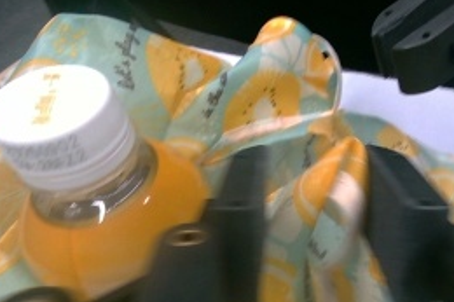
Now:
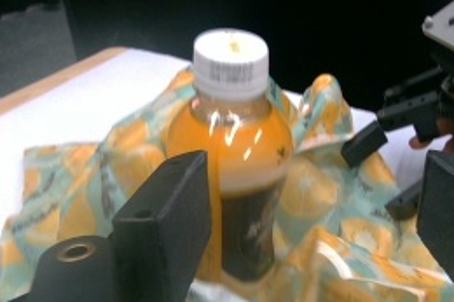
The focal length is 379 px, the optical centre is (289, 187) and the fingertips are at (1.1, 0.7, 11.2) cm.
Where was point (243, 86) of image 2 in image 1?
[79, 167]
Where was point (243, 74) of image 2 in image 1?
[66, 154]
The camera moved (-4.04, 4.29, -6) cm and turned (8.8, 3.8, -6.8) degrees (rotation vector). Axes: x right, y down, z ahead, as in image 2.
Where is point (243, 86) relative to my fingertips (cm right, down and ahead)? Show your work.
In image 1: (79, 167)
Lens distortion: small
Corrected for the turn = (79, 167) rotated by (-8.8, -3.8, 6.8) degrees = (46, 198)
Parallax in x = 46 - 243 = -197 px
Pixels from centre = 46 - 289 = -243 px
Depth = (focal length * move right - pixels from centre * move ahead) / parallax = (379 * (-4.04) - (-243) * (-6)) / (-197) = (-1531.16 - 1458) / (-197) = -2989.16 / (-197) = 15.2 cm
Right of the camera = (x - centre x) * depth / focal length = (243 - 289) * 15.2 / 379 = -1.8 cm
Down from the camera = (y - centre y) * depth / focal length = (86 - 187) * 15.2 / 379 = -4.1 cm
From the fingertips = (right, down, depth) - fingertips = (-1.8, -4.1, 15.2) - (1.1, 0.7, 11.2) = (-2.9, -4.8, 4.0) cm
If I closed now, would that point be between the fingertips? no
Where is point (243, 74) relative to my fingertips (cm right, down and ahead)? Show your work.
In image 1: (66, 154)
Lens distortion: small
Corrected for the turn = (66, 154) rotated by (-8.8, -3.8, 6.8) degrees = (35, 183)
Parallax in x = 35 - 243 = -208 px
Pixels from centre = 35 - 289 = -254 px
Depth = (focal length * move right - pixels from centre * move ahead) / parallax = (379 * (-4.04) - (-254) * (-6)) / (-208) = (-1531.16 - 1524) / (-208) = -3055.16 / (-208) = 14.7 cm
Right of the camera = (x - centre x) * depth / focal length = (243 - 289) * 14.7 / 379 = -1.8 cm
Down from the camera = (y - centre y) * depth / focal length = (74 - 187) * 14.7 / 379 = -4.4 cm
From the fingertips = (right, down, depth) - fingertips = (-1.8, -4.4, 14.7) - (1.1, 0.7, 11.2) = (-2.9, -5.1, 3.5) cm
If I closed now, would that point be between the fingertips? no
